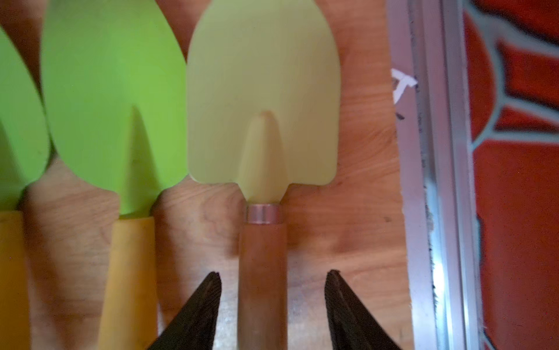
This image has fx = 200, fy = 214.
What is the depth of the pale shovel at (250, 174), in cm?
10.1
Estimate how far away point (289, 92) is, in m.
0.098
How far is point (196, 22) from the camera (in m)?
0.097
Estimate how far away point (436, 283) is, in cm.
14.4
